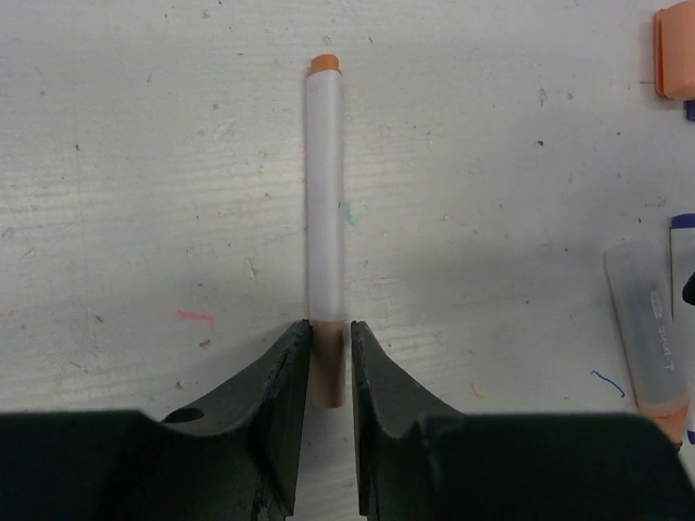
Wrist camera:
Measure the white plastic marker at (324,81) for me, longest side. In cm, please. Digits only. 12.5
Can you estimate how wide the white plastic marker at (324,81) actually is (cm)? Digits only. 1.2
